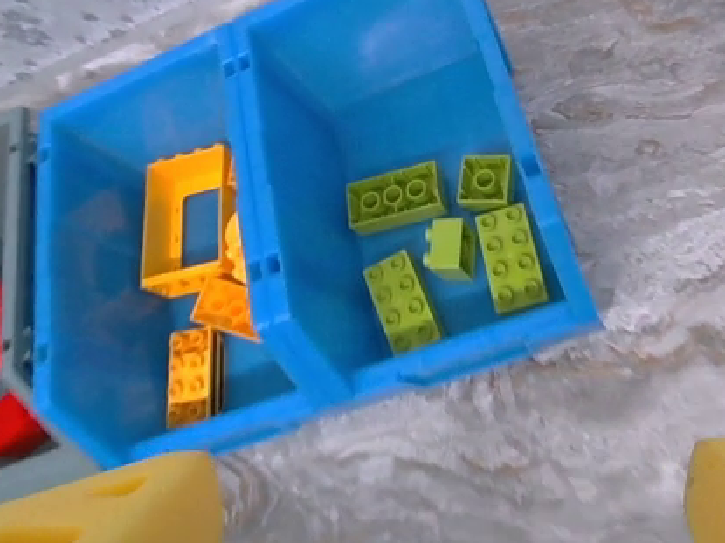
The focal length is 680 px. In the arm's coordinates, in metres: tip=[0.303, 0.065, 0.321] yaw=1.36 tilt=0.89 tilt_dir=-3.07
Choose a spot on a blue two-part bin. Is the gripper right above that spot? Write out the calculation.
Blue two-part bin: pixel (381, 79)
Going straight down, the gripper lands at: (641, 498)
Offset right in the image ~ -0.143 m
Offset up in the image ~ 0.280 m
Image right, in the arm's axes = (cos(yaw), sin(yaw)) = (cos(1.36), sin(1.36)) = (0.209, 0.978)
Image up, in the arm's axes = (-sin(yaw), cos(yaw)) = (-0.978, 0.209)
Move = offset right * image right + offset up * image up = -0.143 * (0.209, 0.978) + 0.280 * (-0.978, 0.209) = (-0.304, -0.081) m
New position = tip + move = (0.303, 0.065) + (-0.304, -0.081) = (-0.001, -0.016) m
Length of the move = sqrt((-0.304)**2 + (-0.081)**2) = 0.315 m
Lined up (within 0.02 m)? 0.315 >= 0.02, so no
